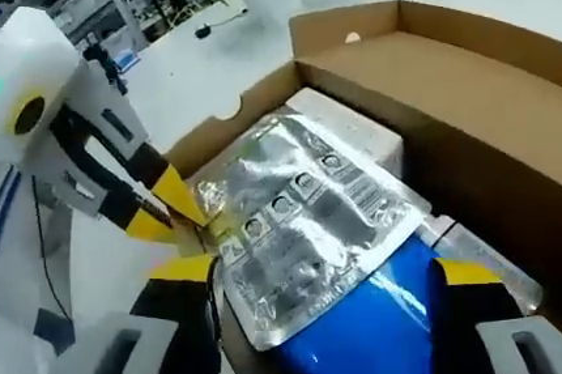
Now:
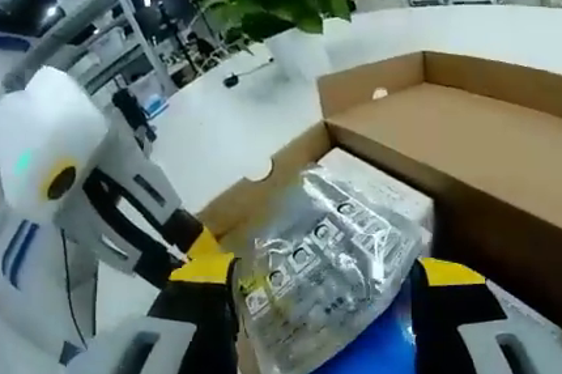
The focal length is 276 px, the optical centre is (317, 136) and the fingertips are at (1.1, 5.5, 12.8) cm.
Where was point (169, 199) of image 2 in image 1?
[136, 133]
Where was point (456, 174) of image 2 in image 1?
[428, 111]
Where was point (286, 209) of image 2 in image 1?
[260, 152]
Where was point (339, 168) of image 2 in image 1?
[308, 106]
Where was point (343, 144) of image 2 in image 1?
[313, 83]
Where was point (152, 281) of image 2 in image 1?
[117, 222]
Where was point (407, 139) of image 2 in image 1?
[378, 78]
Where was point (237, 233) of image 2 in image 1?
[204, 171]
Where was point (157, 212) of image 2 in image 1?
[123, 148]
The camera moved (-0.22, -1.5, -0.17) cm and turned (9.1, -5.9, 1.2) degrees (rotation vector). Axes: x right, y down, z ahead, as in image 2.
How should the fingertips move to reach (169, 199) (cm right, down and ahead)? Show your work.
Same point in image 1: (136, 133)
Lens distortion: too large to triangulate
Depth by eye ≈ 15.0 cm
Right of the camera ≈ -9.2 cm
Down from the camera ≈ 3.9 cm
From the fingertips = (right, down, depth) − fingertips = (-9.2, 3.9, 15.0) − (1.1, 5.5, 12.8) = (-10.3, -1.6, 2.2) cm
Between the fingers? no
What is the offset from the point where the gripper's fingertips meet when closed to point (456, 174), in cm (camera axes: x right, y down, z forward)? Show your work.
Same point in image 1: (428, 111)
Lens distortion: too large to triangulate
Depth by eye ≈ 14.2 cm
Right of the camera ≈ 8.0 cm
Down from the camera ≈ 2.2 cm
From the fingertips = (right, down, depth) − fingertips = (8.0, 2.2, 14.2) − (1.1, 5.5, 12.8) = (6.9, -3.3, 1.4) cm
Between the fingers? no
